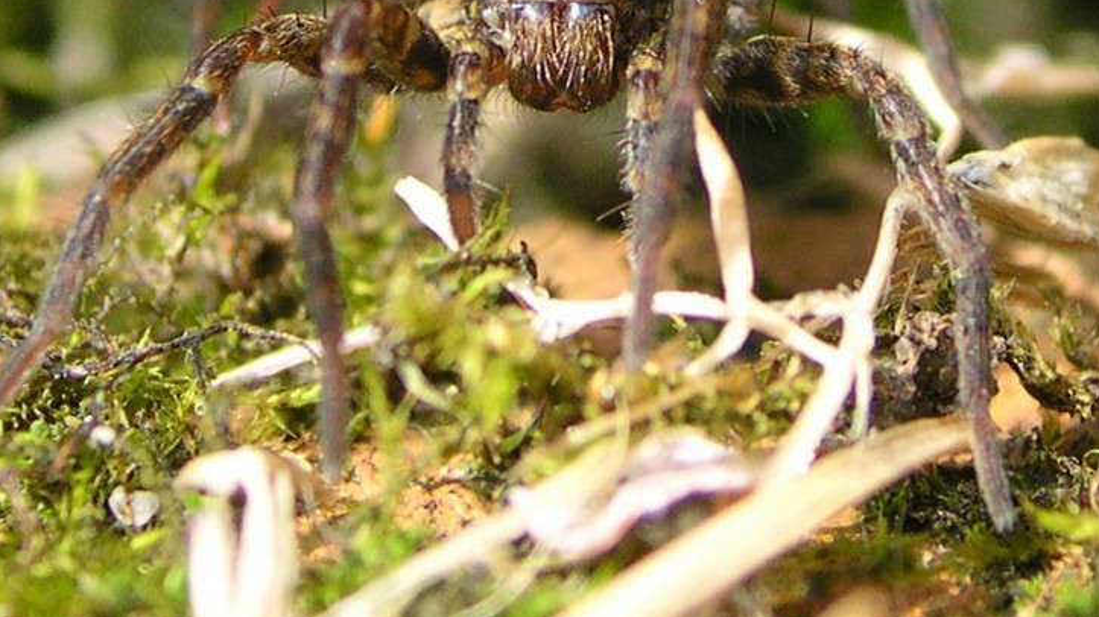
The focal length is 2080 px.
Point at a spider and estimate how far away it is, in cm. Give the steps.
Pixel: (554, 37)
Edge pixels: (136, 128), (941, 22)
Span in the image = sqrt((941 - 136)^2 + (128 - 22)^2) = 812 px
Actual span ≈ 1.5 cm
Depth = focal length * actual span / span in the image = 2080 * 1.5 / 812 = 3.8 cm
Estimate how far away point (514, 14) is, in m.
0.038
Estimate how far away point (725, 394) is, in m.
0.030
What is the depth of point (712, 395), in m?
0.030
